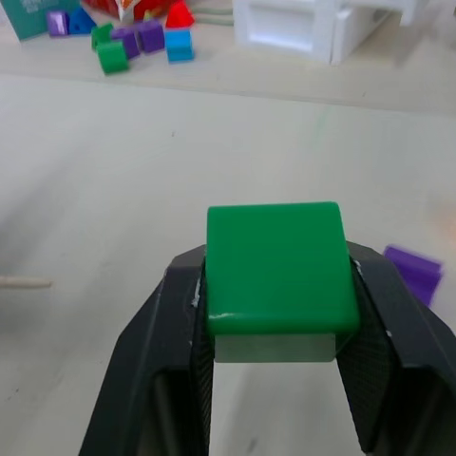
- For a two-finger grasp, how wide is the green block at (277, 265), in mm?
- 28 millimeters
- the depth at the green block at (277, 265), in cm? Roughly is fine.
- 7 centimeters
